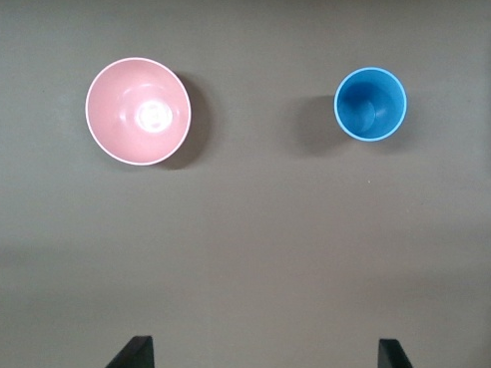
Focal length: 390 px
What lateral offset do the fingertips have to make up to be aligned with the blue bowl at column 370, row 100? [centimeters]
Just about 11.8 cm to the right.
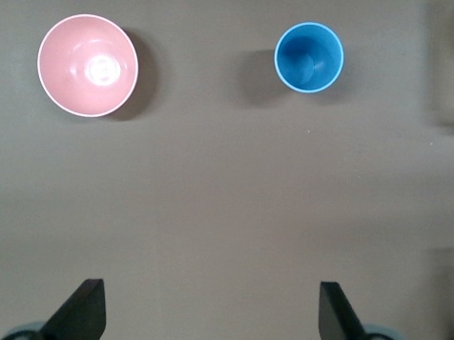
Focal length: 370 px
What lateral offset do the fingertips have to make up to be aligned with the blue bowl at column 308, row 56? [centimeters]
Just about 11.4 cm to the right.
